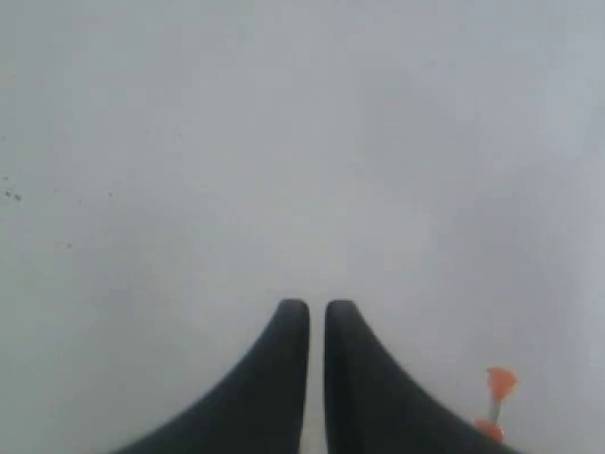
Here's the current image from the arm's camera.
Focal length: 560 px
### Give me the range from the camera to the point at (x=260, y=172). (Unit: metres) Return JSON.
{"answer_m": 0.691}

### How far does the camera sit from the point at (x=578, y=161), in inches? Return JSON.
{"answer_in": 32.4}

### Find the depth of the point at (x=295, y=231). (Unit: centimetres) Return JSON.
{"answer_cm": 72.3}

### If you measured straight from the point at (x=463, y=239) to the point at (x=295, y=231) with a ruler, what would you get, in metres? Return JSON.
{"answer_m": 0.256}

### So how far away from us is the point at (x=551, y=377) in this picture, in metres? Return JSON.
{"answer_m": 0.917}

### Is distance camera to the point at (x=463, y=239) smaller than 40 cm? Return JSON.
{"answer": false}

